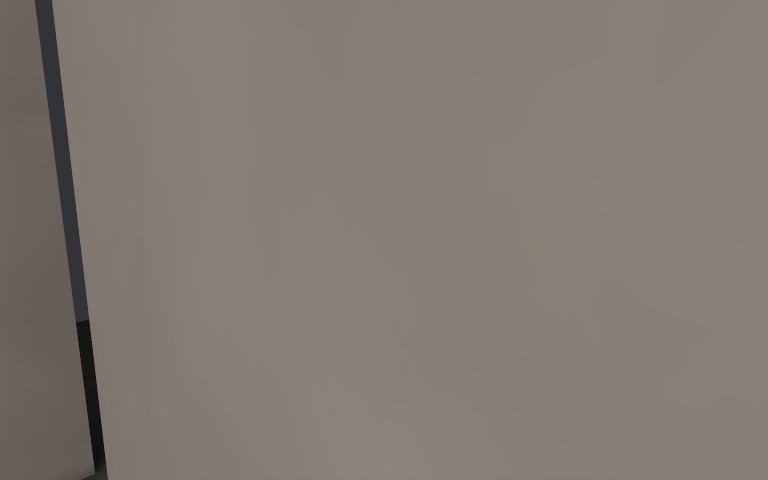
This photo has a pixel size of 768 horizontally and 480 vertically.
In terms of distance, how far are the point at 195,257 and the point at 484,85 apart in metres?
0.23

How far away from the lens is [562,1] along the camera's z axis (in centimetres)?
11.3

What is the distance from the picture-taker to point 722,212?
96 millimetres

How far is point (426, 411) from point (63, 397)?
1.09m

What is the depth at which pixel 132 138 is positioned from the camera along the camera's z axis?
0.36 metres

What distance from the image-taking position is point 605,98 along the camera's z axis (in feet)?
0.36

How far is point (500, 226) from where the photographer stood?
0.444 ft

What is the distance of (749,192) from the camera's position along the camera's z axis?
0.304 feet

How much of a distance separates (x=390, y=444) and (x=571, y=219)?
11.4cm

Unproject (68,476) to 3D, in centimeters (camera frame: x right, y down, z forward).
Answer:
(-66.8, 50.1, 106.9)

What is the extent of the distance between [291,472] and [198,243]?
0.456 feet

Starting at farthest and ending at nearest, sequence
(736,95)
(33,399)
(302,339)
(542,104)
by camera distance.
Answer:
(33,399)
(302,339)
(542,104)
(736,95)

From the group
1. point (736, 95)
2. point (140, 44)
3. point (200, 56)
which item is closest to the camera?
point (736, 95)

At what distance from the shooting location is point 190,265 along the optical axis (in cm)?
31.6

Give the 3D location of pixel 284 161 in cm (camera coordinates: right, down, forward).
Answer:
(-4.2, -3.3, 21.2)

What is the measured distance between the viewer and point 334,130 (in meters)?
0.18

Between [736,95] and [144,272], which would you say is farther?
[144,272]

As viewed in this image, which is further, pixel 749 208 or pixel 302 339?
pixel 302 339

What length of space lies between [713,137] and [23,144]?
39.19 inches

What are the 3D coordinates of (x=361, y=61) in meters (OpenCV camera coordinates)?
(-0.007, -0.059, 0.166)

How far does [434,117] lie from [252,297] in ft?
0.50

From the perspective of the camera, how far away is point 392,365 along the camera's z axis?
0.18 meters

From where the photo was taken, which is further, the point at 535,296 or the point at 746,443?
the point at 535,296
